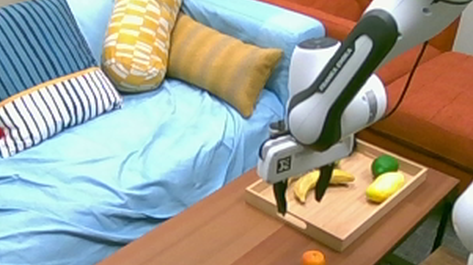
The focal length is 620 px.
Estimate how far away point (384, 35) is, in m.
0.831
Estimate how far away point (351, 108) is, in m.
0.968
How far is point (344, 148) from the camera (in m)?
1.196
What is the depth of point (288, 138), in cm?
112.7
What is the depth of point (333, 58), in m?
0.894
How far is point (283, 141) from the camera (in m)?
1.124
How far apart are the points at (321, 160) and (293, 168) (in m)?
0.065
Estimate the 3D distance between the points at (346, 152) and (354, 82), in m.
0.336
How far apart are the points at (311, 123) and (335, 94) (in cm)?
6.1
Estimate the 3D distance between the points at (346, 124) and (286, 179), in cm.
23.1
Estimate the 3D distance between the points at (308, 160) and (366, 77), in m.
0.303
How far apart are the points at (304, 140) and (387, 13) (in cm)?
23.0
